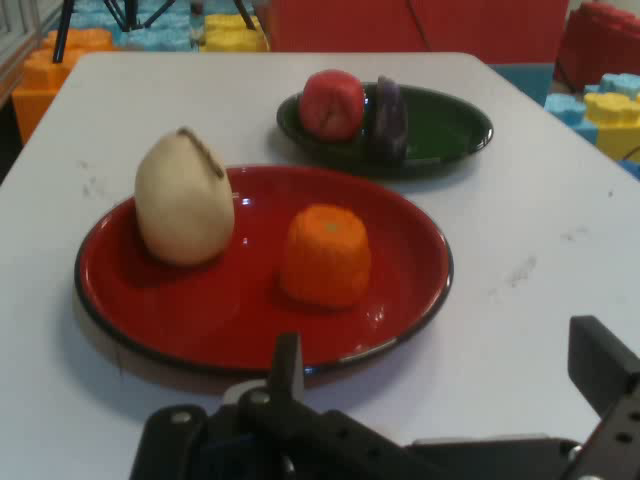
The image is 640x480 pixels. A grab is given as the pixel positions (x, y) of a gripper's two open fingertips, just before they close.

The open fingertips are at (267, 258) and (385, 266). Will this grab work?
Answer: Yes

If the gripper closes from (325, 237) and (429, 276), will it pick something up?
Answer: No

